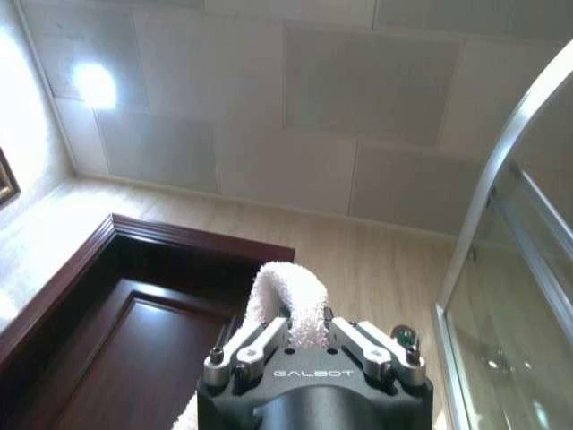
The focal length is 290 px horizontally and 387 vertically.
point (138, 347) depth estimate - 100.4 cm.
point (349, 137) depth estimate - 114.6 cm.
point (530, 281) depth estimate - 60.0 cm.
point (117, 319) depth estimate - 107.0 cm.
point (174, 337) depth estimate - 103.2 cm.
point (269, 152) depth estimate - 124.3 cm.
